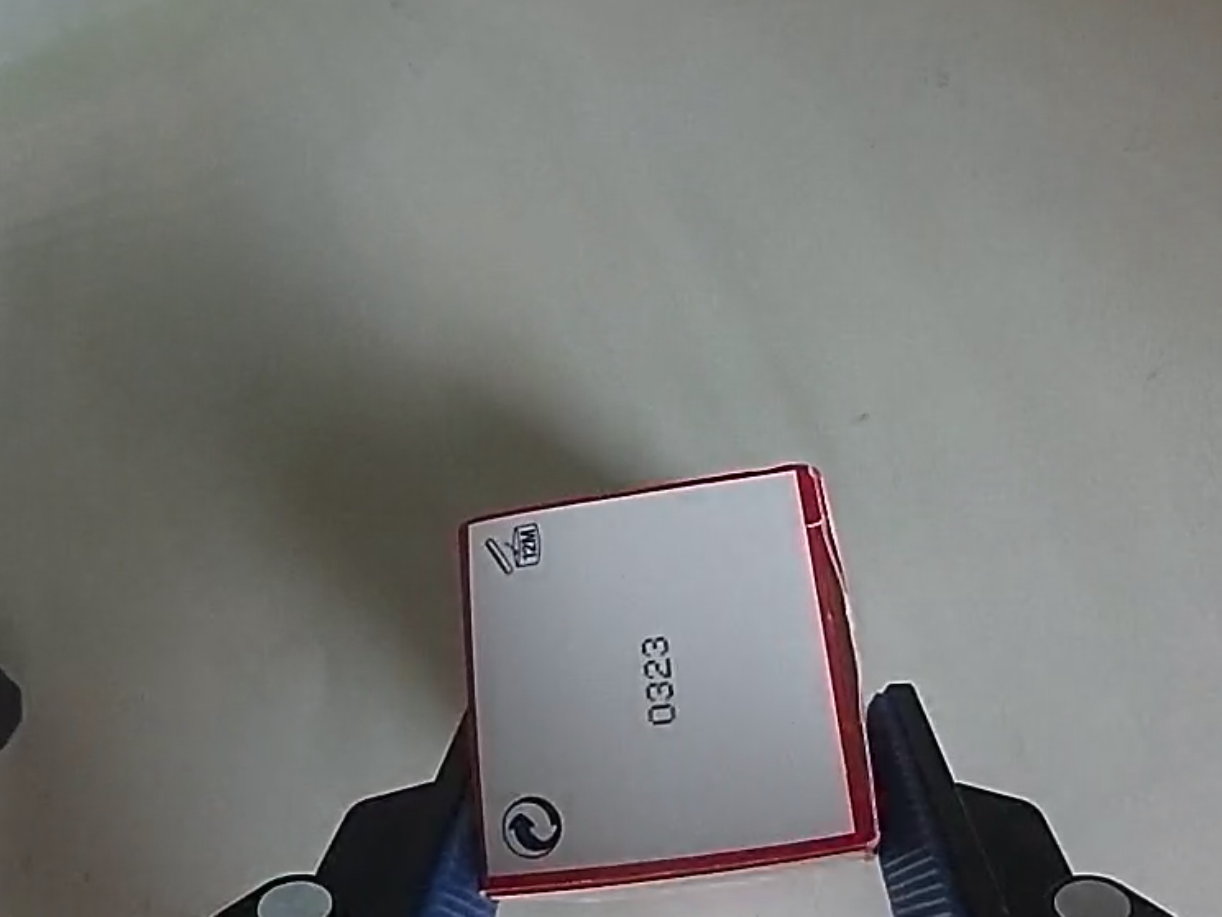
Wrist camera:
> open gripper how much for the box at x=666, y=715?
It measures about 4 cm.
